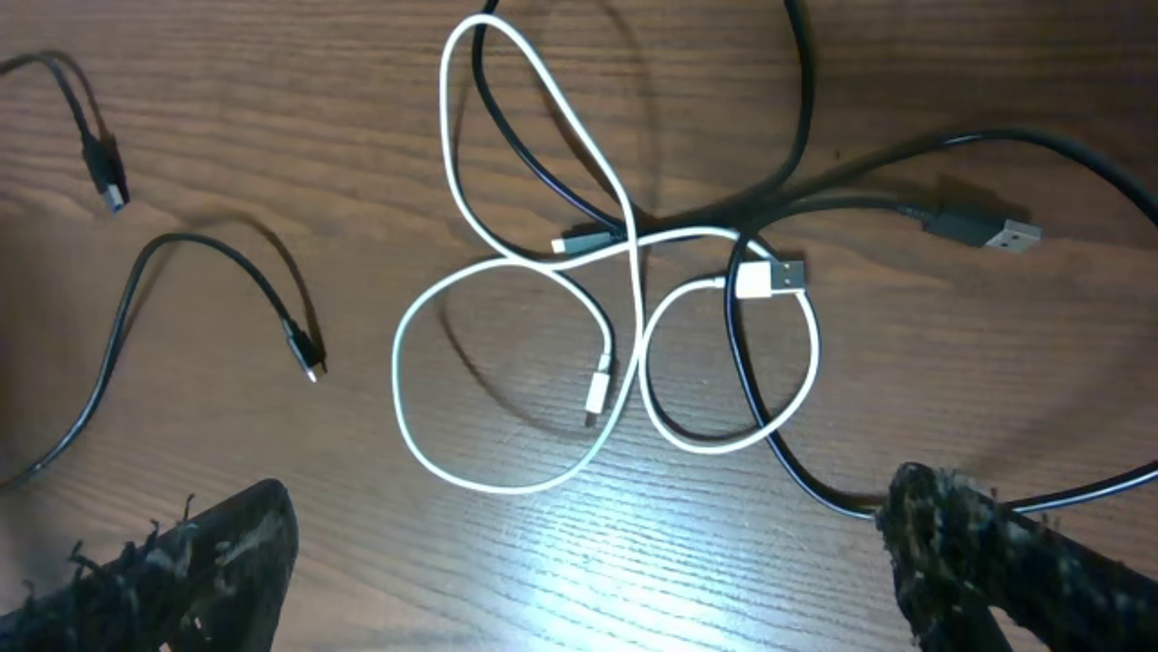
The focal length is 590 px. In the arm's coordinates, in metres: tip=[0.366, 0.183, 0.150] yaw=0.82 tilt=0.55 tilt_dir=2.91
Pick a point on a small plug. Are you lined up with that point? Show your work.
Small plug: pixel (308, 354)
Spot straight below the gripper: (685, 424)
Gap right in the picture ≈ -0.190 m
Gap up in the picture ≈ 0.028 m
Picture right, in the arm's axes = (cos(yaw), sin(yaw)) = (cos(0.82), sin(0.82)) = (0.682, 0.731)
Picture up, in the arm's axes = (-sin(yaw), cos(yaw)) = (-0.731, 0.682)
Move = gap right * picture right + gap up * picture up = -0.190 * (0.682, 0.731) + 0.028 * (-0.731, 0.682) = (-0.150, -0.120) m
Target = tip + move = (0.366, 0.183) + (-0.150, -0.120) = (0.216, 0.063) m
Length of the move = sqrt((-0.150)^2 + (-0.120)^2) = 0.192 m
Lined up (within 0.02 m)? 0.192 >= 0.02, so no
